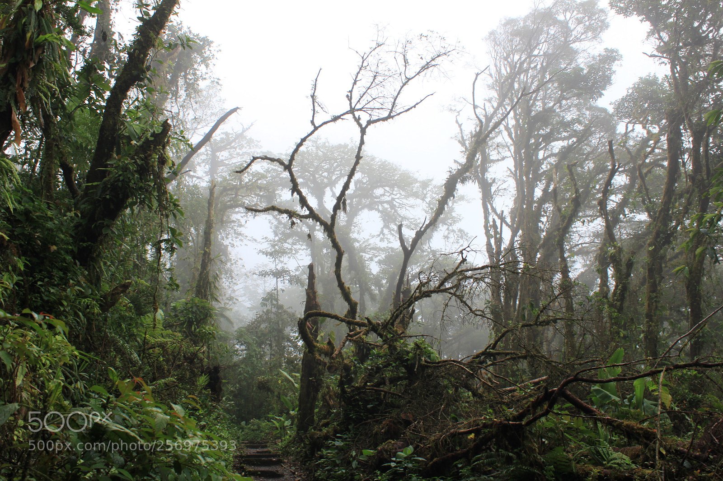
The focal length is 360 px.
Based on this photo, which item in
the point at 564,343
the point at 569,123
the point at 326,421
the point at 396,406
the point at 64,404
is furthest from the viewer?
the point at 569,123

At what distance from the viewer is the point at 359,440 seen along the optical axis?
4.98 metres

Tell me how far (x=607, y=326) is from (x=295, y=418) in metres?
7.78

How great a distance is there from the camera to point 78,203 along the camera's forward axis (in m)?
4.28

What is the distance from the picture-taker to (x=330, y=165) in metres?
28.7

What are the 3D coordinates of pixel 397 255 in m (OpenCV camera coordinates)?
(2.88, 1.18, 28.52)

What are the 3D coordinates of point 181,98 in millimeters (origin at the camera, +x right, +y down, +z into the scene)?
(-7753, -6153, 15352)

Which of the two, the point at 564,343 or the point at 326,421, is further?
the point at 564,343

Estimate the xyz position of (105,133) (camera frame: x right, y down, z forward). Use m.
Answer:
(-3.23, -1.35, 4.48)

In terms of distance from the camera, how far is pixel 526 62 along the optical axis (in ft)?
64.3

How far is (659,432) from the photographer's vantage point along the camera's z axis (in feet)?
7.45

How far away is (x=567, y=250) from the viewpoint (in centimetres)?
1326

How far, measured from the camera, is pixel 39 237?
3578 millimetres

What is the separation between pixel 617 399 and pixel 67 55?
6288mm

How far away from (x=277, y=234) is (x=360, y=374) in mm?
22009

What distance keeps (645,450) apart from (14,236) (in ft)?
18.2

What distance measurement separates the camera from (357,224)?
30078 mm

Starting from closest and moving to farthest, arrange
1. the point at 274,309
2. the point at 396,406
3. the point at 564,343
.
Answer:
1. the point at 396,406
2. the point at 564,343
3. the point at 274,309

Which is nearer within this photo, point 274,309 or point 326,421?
point 326,421

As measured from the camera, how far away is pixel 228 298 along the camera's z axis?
26.0 meters

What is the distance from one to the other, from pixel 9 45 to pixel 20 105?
0.52 metres

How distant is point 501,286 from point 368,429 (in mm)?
2876
